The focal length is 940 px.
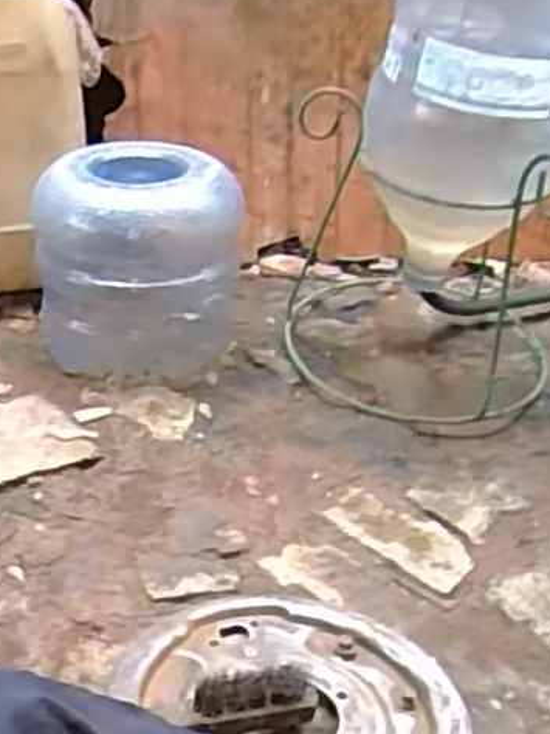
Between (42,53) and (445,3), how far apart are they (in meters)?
0.468

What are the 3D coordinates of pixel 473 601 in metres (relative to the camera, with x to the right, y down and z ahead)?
(0.198, 0.240, 0.963)

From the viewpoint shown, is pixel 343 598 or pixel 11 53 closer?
pixel 343 598

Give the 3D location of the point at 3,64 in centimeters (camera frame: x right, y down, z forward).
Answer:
(-33.0, -36.5, 113.8)

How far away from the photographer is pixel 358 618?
900 millimetres

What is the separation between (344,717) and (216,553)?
0.795 feet

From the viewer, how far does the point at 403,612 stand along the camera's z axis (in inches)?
37.03

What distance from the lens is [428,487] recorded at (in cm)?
108.7

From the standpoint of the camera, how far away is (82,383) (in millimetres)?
1170

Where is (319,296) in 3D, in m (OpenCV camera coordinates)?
(0.061, -0.099, 1.398)

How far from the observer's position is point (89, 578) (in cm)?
92.1

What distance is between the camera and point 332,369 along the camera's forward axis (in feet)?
4.125

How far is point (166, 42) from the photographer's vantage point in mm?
1349

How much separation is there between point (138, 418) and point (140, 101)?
1.640 feet

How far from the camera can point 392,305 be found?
140.7 cm

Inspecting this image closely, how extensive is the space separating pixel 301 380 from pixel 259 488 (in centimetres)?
21.0

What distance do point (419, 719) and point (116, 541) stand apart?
14.18 inches

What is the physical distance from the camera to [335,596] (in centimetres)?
94.2

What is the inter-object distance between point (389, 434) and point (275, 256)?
45.1 centimetres
